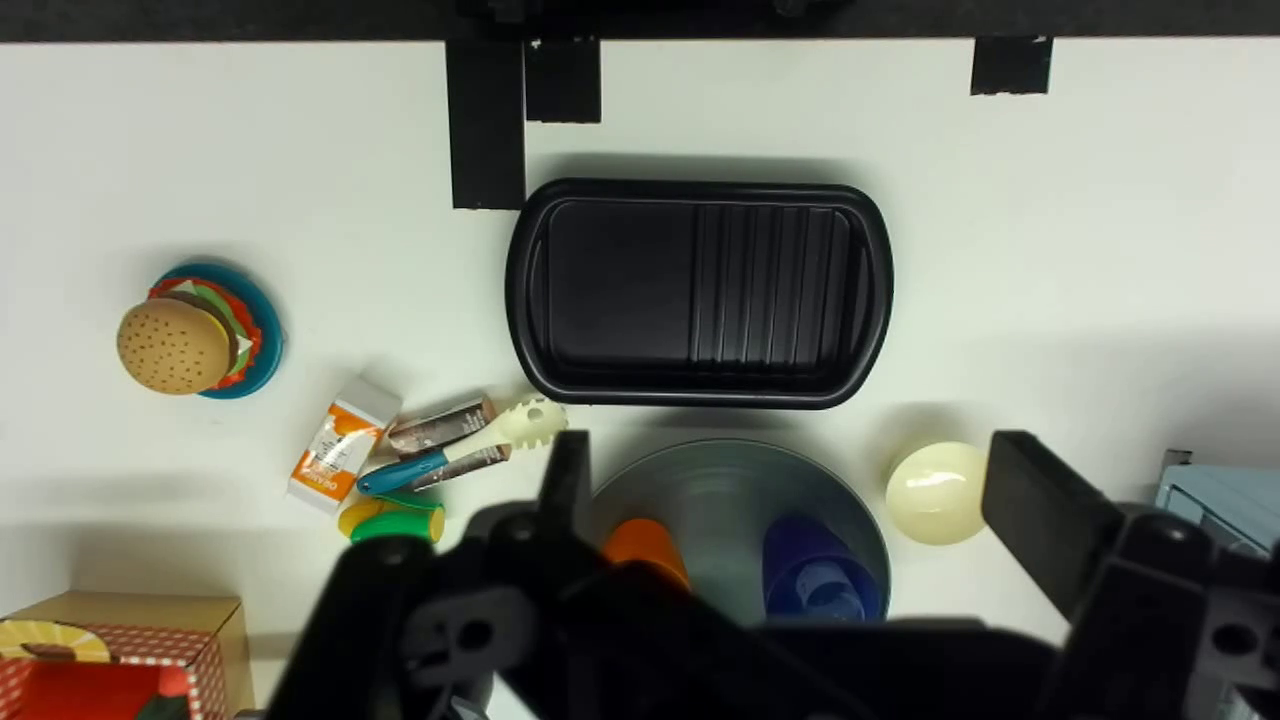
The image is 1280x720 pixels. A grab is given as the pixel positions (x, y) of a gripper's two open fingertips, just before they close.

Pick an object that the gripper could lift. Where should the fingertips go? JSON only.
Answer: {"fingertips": [[668, 421], [723, 344]]}

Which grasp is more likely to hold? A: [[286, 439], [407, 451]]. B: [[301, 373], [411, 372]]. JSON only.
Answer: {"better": "A", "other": "slips"}

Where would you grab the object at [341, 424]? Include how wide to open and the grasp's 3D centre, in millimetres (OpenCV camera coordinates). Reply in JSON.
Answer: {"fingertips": [[310, 422], [386, 461]], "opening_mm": 60, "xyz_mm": [-213, 59, 530]}

